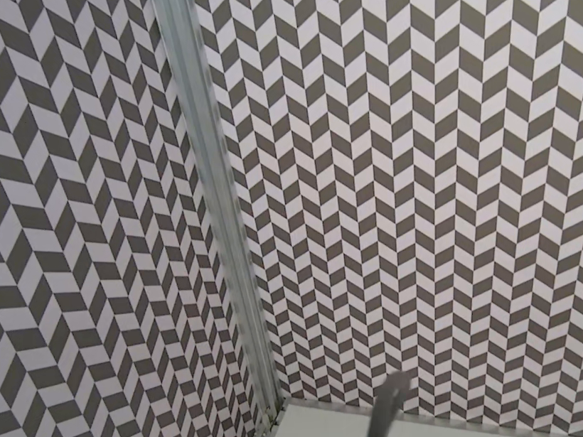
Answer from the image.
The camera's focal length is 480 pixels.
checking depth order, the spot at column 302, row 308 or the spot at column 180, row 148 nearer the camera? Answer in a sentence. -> Comparing how far the spot at column 302, row 308 and the spot at column 180, row 148 are from the camera, the nearer is the spot at column 180, row 148.
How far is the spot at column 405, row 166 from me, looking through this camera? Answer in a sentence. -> Relative to the camera, the spot at column 405, row 166 sits at a depth of 618mm.
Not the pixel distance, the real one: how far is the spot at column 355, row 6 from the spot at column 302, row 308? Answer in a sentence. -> The vector from the spot at column 355, row 6 to the spot at column 302, row 308 has a length of 421mm.
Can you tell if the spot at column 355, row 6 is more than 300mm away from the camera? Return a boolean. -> true
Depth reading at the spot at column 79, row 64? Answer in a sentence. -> The camera sees the spot at column 79, row 64 at a depth of 454mm.
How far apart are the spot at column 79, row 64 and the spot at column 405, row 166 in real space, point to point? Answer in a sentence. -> Measured point to point, the spot at column 79, row 64 and the spot at column 405, row 166 are 380mm apart.
